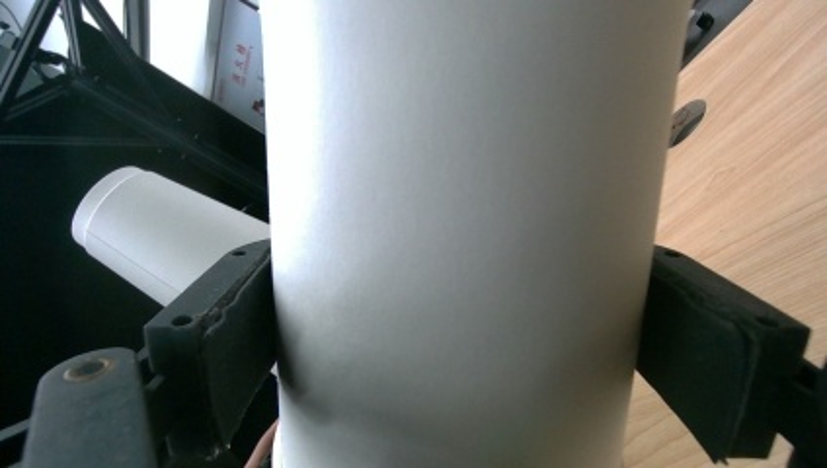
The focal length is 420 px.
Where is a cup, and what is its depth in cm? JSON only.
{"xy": [459, 225], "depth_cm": 6.0}
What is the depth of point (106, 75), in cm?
161.9
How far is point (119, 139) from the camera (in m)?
1.62
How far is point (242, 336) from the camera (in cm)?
7.4
